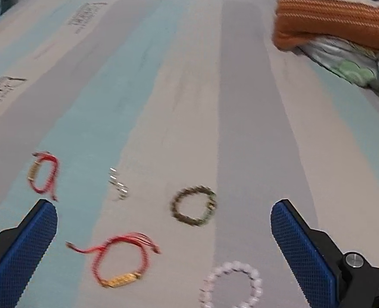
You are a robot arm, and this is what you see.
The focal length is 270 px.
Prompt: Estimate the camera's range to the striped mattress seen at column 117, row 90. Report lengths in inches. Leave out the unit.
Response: 21.1

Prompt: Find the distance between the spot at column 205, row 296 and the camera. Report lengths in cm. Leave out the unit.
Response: 25.7

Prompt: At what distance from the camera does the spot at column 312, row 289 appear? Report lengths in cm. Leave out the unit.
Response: 7.5

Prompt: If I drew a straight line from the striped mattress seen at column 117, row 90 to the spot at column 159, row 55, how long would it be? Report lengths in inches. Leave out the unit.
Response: 7.7

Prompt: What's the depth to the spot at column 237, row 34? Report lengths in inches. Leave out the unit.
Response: 31.7

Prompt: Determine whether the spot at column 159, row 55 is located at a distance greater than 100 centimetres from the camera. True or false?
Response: False.

